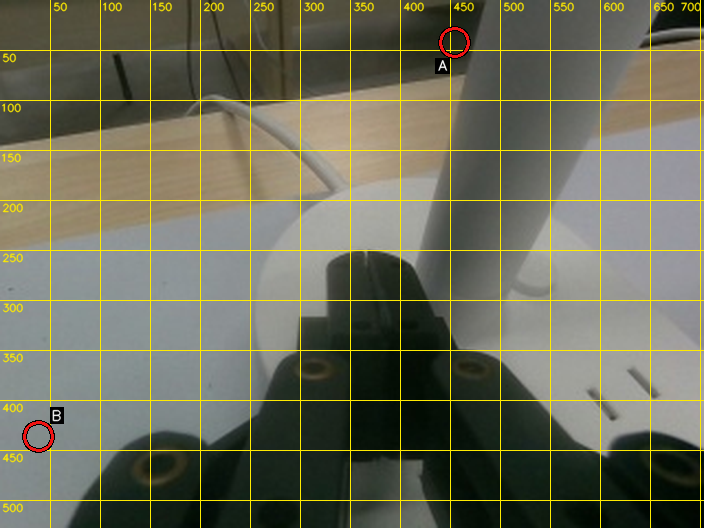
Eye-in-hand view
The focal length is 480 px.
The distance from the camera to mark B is 122 mm.
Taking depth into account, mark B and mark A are 1786 mm apart.
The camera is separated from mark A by 1657 mm.
